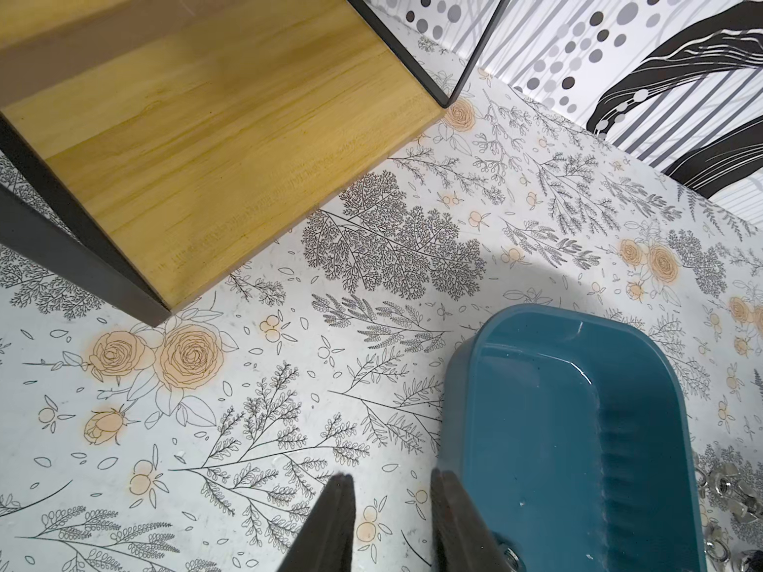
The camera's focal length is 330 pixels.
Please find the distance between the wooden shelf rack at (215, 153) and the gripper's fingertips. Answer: 9.5in
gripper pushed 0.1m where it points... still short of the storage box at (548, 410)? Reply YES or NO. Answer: YES
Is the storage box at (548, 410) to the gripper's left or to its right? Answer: Right
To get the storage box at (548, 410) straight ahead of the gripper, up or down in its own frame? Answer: Down
